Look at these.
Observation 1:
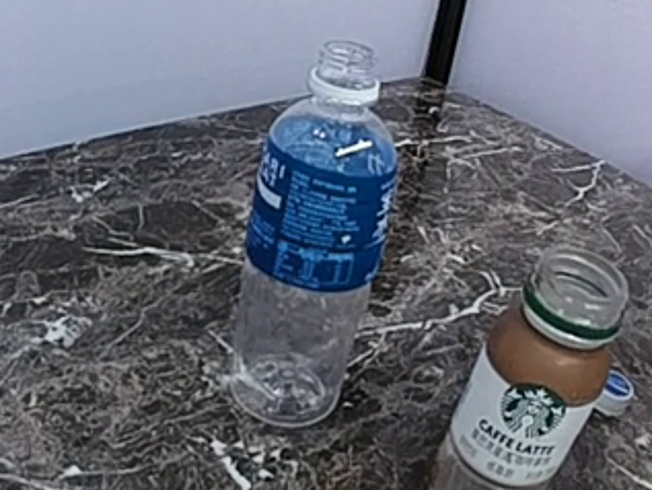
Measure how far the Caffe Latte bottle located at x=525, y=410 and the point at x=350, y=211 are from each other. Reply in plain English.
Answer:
Measured point to point, the Caffe Latte bottle located at x=525, y=410 and the point at x=350, y=211 are 11.7 centimetres apart.
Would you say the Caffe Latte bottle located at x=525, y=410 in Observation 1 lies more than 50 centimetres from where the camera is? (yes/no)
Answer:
no
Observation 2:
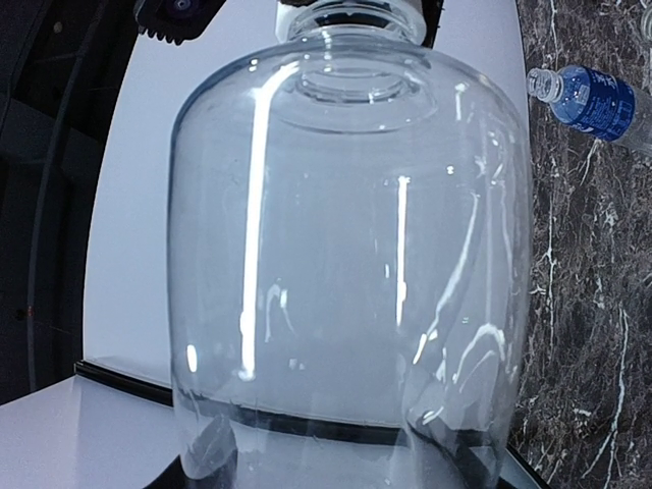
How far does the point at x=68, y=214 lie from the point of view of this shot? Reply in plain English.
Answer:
Seen from the camera, the point at x=68, y=214 lies at a depth of 215.5 centimetres.
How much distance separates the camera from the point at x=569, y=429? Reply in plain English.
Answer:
The point at x=569, y=429 sits 35.5 centimetres from the camera.
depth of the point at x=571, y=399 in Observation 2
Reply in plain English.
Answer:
Judging by eye, the point at x=571, y=399 in Observation 2 is 37.4 centimetres from the camera.
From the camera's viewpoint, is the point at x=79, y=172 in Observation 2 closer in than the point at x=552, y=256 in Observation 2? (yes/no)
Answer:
no
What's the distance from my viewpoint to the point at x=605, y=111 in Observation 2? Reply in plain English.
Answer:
The camera sees the point at x=605, y=111 in Observation 2 at a depth of 22.9 centimetres.
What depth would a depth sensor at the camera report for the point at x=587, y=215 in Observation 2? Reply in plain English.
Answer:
The point at x=587, y=215 in Observation 2 lies at roughly 41.1 centimetres from the camera.
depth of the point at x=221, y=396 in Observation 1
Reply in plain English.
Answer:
The distance from the camera to the point at x=221, y=396 in Observation 1 is 39.8 centimetres.
